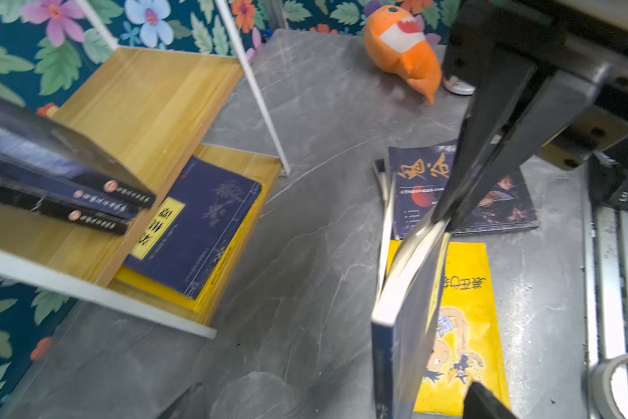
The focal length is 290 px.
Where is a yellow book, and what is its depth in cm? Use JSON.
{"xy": [468, 354], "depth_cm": 35.5}
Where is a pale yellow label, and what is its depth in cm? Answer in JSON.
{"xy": [170, 209], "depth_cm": 42.8}
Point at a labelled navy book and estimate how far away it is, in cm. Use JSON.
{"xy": [70, 162], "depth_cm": 19.9}
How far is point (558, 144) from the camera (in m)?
0.167
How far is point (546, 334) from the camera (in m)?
0.369
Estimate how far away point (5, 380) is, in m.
0.418
